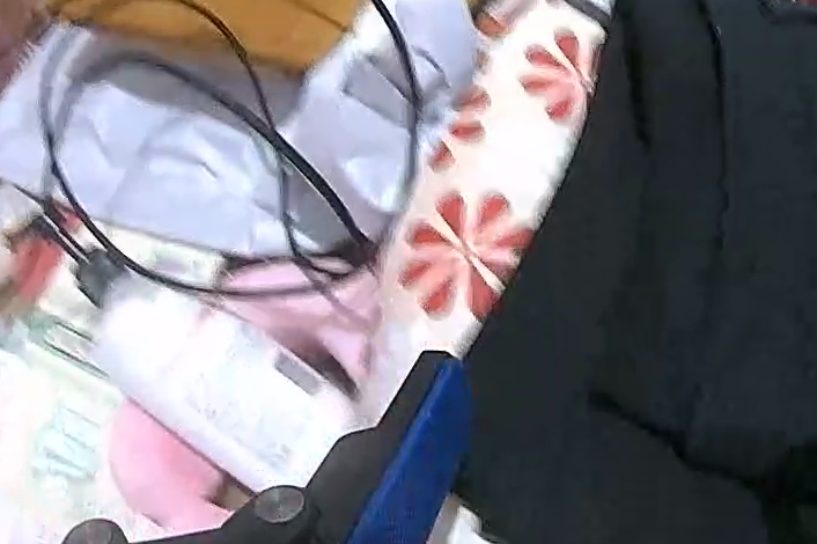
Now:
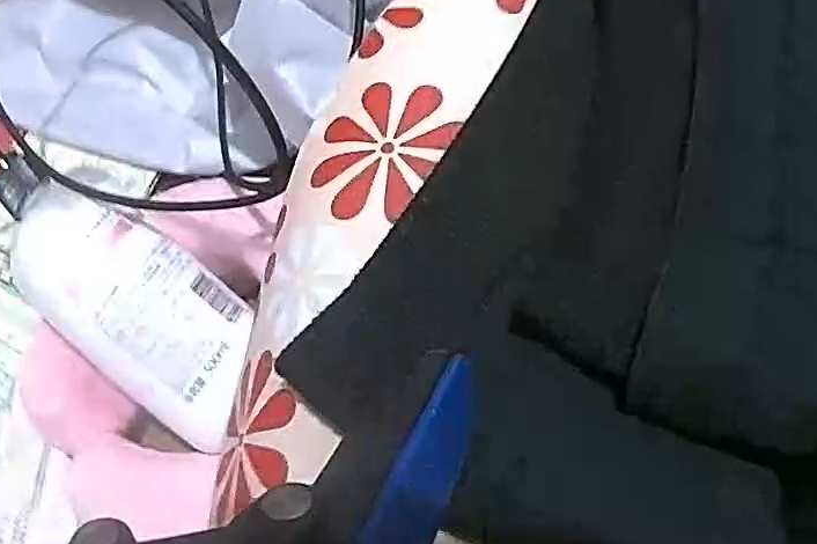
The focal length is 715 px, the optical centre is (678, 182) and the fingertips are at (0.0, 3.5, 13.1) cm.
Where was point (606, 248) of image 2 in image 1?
[661, 326]
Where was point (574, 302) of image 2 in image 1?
[637, 375]
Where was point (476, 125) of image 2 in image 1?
[540, 228]
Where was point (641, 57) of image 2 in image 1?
[679, 164]
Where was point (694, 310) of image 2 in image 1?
[741, 373]
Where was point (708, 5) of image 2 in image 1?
[734, 109]
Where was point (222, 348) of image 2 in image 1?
[305, 420]
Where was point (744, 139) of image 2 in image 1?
[773, 223]
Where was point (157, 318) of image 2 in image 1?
[243, 395]
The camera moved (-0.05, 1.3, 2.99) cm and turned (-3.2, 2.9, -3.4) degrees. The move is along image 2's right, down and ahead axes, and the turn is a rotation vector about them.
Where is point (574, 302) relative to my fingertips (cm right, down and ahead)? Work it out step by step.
Match in image 1: (637, 375)
Lens distortion: too large to triangulate
Depth by eye: about 13.8 cm
Right of the camera = (x - centre x) * depth / focal length = (574 - 678) * 13.8 / 715 = -2.0 cm
Down from the camera = (y - centre y) * depth / focal length = (302 - 182) * 13.8 / 715 = 2.3 cm
From the fingertips = (right, down, depth) - fingertips = (-2.0, 2.3, 13.8) - (0.0, 3.5, 13.1) = (-2.0, -1.2, 0.7) cm
If I closed now, would that point be between the fingertips? maybe
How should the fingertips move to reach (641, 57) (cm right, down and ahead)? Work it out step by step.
Match in image 1: (679, 164)
Lens distortion: small
Without the rotation = (679, 164) rotated by (3.2, -2.9, 3.4) degrees = (645, 123)
Parallax in y = 123 - 57 = 66 px
Pixels from centre = 123 - 182 = -59 px
Depth = (focal length * move down - pixels from centre * move ahead) / parallax = (715 * 1.3 - (-59) * 2.99) / 66 = (929.5 - (-176.41)) / 66 = 1105.91 / 66 = 16.8 cm
Right of the camera = (x - centre x) * depth / focal length = (641 - 678) * 16.8 / 715 = -0.9 cm
Down from the camera = (y - centre y) * depth / focal length = (57 - 182) * 16.8 / 715 = -2.9 cm
From the fingertips = (right, down, depth) - fingertips = (-0.9, -2.9, 16.8) - (0.0, 3.5, 13.1) = (-0.9, -6.4, 3.7) cm
If I closed now, would that point be between the fingertips? no
